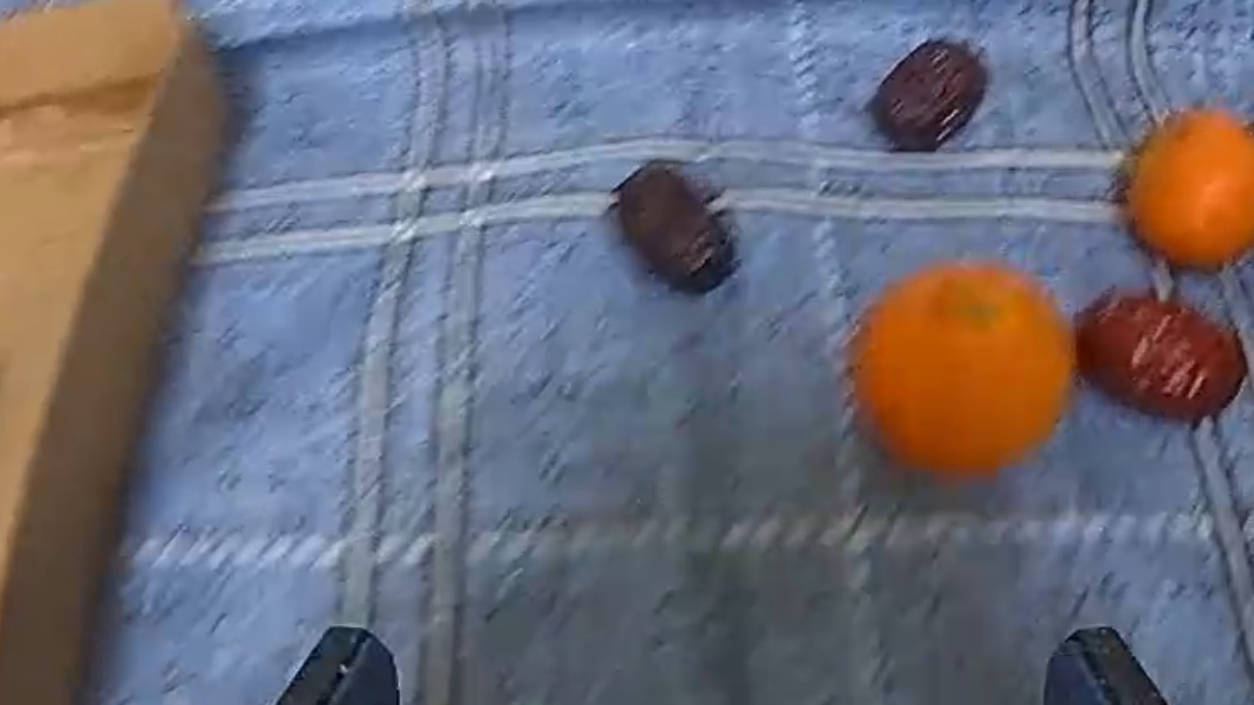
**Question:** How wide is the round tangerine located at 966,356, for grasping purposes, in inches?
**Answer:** 1.4 inches

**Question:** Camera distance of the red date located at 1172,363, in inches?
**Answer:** 6.7 inches

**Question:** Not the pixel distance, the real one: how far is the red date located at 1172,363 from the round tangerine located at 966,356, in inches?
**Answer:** 1.7 inches

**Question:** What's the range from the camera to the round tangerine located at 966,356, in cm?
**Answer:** 15.7 centimeters

